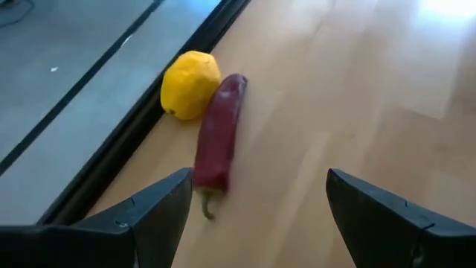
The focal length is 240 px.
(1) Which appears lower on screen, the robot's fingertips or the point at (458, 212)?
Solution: The point at (458, 212)
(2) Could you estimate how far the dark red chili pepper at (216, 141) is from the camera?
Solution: 190mm
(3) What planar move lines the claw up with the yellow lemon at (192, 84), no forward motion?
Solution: Left: 52mm, up: 26mm
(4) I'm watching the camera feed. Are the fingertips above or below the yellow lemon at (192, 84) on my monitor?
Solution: Below
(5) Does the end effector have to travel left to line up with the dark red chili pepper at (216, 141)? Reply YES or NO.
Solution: YES
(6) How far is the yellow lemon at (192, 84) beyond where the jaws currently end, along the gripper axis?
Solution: 116mm
